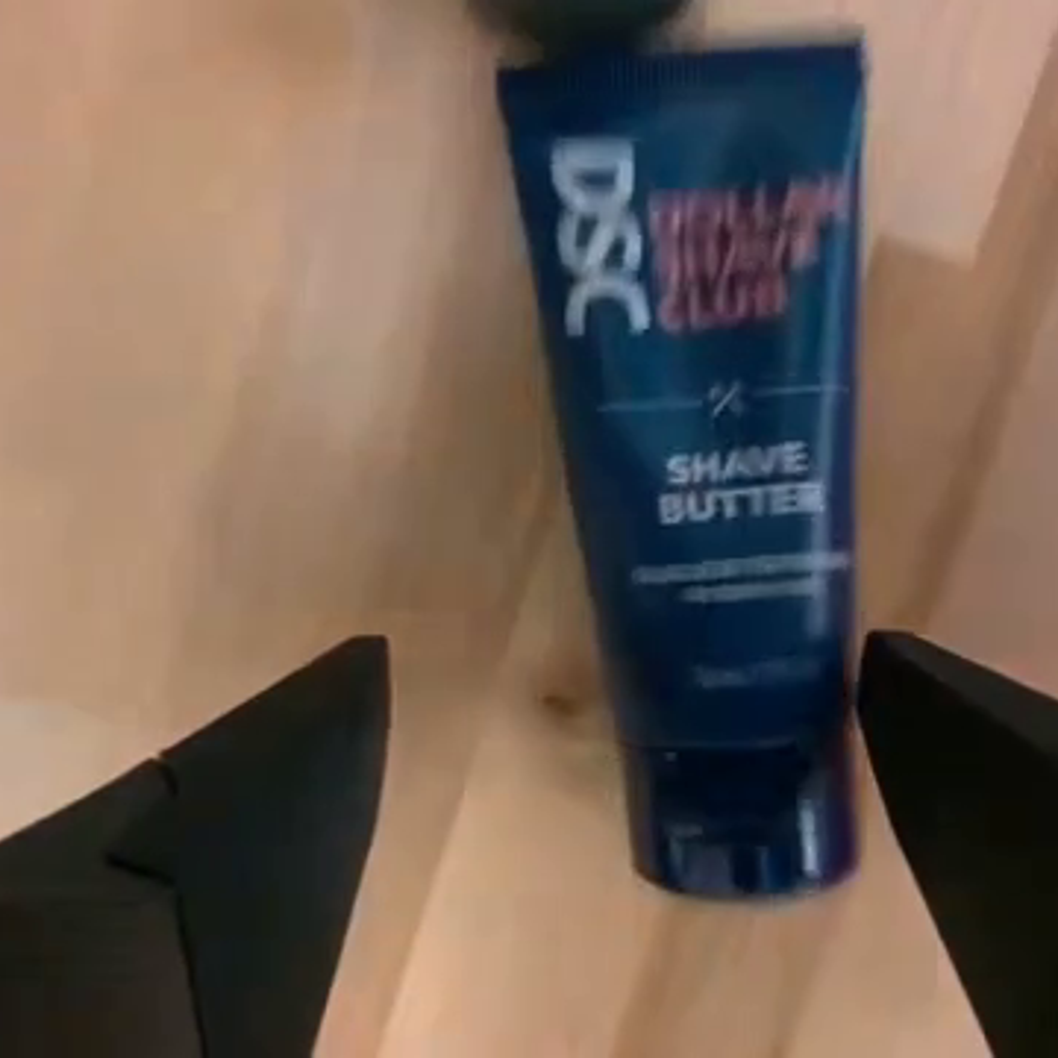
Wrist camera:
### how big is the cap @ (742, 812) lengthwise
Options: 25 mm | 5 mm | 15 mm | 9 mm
25 mm

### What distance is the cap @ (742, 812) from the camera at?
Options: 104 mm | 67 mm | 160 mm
104 mm

